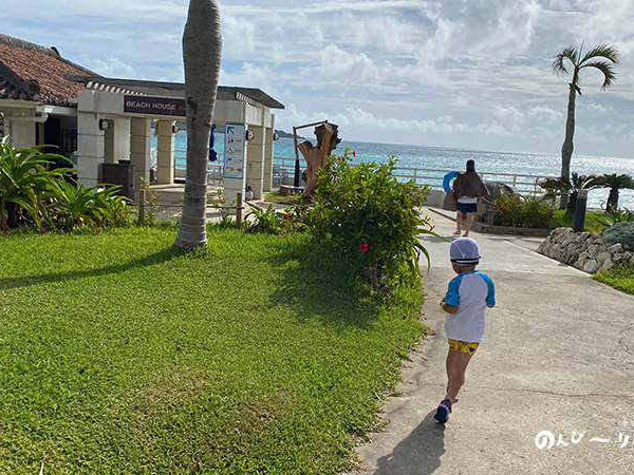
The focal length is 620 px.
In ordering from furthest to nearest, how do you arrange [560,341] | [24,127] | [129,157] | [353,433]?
[129,157], [24,127], [560,341], [353,433]

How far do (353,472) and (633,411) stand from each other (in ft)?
8.36

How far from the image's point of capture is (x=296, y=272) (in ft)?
27.0

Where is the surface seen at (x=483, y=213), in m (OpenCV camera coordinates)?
(4.43, -0.63, 16.43)

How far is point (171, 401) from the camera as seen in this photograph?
14.3ft

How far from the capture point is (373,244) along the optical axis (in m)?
7.90

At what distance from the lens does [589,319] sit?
7.66 metres

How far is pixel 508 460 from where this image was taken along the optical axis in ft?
13.5

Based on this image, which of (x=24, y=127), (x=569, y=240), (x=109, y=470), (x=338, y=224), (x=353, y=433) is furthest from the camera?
(x=24, y=127)

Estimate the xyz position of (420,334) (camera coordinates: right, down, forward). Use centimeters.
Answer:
(111, 105, 670)

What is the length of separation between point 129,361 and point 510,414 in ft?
9.86

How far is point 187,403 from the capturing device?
171 inches

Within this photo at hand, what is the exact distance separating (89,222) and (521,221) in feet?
34.3

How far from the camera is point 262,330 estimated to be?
19.5 feet

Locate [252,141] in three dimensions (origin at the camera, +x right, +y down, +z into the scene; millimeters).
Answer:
(-1930, -2845, 18559)

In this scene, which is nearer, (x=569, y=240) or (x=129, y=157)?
(x=569, y=240)

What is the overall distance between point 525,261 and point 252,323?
690 cm

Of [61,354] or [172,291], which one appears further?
[172,291]

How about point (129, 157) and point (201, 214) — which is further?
point (129, 157)

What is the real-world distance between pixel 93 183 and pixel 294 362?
1162 centimetres

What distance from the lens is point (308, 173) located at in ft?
61.0

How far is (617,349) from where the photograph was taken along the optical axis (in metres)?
6.52

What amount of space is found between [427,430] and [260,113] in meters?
14.8
